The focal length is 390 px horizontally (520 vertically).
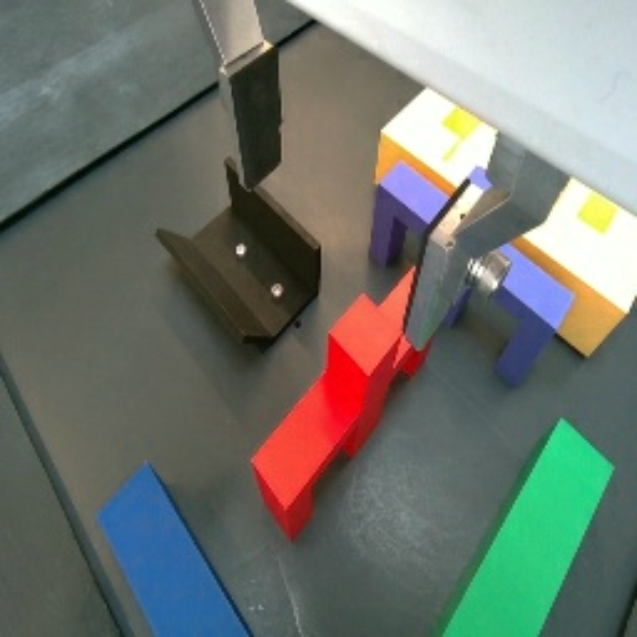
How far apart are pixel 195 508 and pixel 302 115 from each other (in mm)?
353

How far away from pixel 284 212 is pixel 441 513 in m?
0.214

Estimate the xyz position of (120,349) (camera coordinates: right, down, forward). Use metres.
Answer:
(-0.163, 0.020, 0.331)

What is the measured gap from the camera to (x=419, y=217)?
0.305m

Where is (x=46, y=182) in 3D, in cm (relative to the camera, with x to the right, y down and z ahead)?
(-27.8, -10.7, 40.3)

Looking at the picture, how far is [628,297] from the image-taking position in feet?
0.936

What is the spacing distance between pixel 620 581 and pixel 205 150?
1.525ft

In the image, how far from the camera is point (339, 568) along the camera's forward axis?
259 millimetres

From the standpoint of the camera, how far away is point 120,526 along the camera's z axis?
23.5 centimetres

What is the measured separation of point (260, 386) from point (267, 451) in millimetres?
94

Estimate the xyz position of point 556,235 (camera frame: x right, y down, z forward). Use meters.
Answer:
(0.199, -0.051, 0.313)

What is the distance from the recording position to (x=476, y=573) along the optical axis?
0.225 meters

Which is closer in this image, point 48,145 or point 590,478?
point 590,478

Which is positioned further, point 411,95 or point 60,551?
point 411,95

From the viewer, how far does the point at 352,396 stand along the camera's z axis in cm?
23.6

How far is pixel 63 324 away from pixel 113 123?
0.193m

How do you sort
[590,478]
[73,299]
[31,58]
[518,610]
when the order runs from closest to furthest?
[518,610] < [590,478] < [73,299] < [31,58]

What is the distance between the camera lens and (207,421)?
0.303 m

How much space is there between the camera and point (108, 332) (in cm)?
33.8

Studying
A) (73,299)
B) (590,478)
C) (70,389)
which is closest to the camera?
(590,478)

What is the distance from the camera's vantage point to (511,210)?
0.097 meters

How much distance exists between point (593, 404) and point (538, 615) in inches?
6.09

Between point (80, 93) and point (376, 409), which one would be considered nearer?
point (376, 409)
